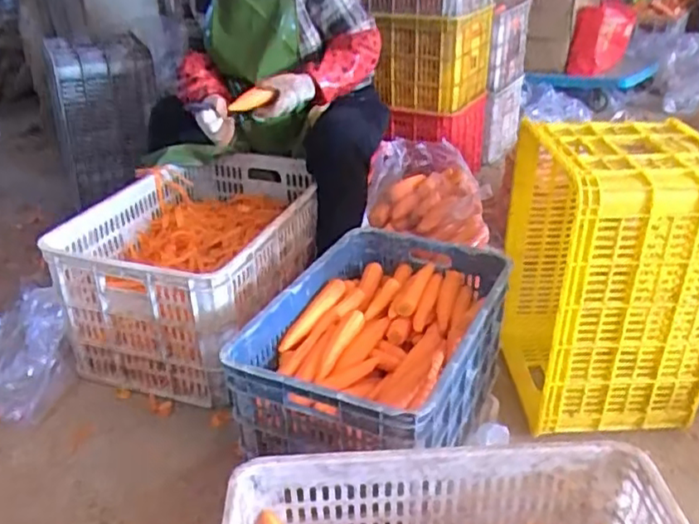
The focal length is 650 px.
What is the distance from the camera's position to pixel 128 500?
3.702 ft

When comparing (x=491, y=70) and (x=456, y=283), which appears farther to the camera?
(x=491, y=70)

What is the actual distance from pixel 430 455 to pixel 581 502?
0.753ft

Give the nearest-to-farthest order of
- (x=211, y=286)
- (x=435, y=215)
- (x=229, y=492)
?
(x=229, y=492) < (x=211, y=286) < (x=435, y=215)

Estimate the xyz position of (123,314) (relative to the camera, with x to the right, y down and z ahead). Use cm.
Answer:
(-44.0, 10.2, 127.6)

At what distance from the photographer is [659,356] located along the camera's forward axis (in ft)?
3.816

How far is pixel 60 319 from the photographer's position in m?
1.380

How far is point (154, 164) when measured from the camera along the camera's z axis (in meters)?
1.747

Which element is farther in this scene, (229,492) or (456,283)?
(456,283)

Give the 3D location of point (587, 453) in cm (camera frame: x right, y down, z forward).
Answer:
(30.7, 24.6, 83.9)

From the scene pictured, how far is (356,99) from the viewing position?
164.1 cm

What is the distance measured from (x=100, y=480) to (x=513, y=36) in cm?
189.7

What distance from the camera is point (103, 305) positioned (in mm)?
1249

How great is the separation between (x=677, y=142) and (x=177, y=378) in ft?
3.480

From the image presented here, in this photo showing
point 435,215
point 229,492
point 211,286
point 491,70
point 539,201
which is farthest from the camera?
point 491,70

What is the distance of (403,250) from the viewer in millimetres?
1423

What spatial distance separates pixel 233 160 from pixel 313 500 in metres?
1.067

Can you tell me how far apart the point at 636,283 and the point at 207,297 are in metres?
0.754

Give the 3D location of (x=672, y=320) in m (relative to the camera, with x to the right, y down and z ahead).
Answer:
(0.558, 0.101, 1.123)

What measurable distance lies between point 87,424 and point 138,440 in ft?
0.427

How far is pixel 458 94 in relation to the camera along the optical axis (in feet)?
6.708

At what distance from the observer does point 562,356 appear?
1149 mm

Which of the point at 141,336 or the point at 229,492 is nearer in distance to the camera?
the point at 229,492
